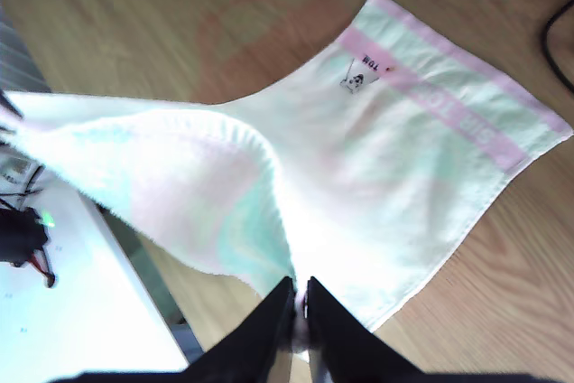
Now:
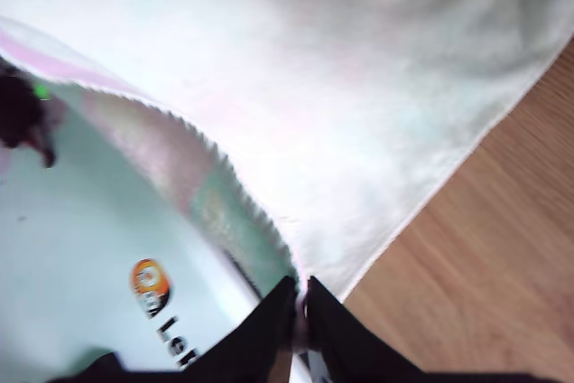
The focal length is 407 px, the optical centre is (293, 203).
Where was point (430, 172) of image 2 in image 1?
hidden
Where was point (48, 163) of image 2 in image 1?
[50, 284]
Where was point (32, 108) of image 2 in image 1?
[40, 234]
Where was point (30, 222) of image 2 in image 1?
[33, 333]
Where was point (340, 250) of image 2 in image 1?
out of view
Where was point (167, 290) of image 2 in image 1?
out of view
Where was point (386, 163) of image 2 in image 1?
hidden
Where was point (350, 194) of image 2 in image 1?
hidden
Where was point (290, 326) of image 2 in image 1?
on the gripper
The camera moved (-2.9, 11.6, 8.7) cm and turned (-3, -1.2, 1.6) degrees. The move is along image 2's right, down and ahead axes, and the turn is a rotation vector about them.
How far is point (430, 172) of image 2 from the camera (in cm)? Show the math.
In image 1: hidden, so can't triangulate
Depth ≈ 29.0 cm
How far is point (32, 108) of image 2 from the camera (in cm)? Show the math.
In image 1: (40, 234)
Lens distortion: small
Corrected for the turn = (40, 234) rotated by (3, 1.2, -1.6) degrees = (53, 219)
Shift in y = 219 - 108 = 111 px
Pixels from centre = 219 - 203 = 16 px
Depth = (focal length · move down - pixels from centre · move ahead) / shift = (407 · 11.6 - 16 · 8.7) / 111 = (4721.2 - 139.2) / 111 = 4582 / 111 = 41.3 cm
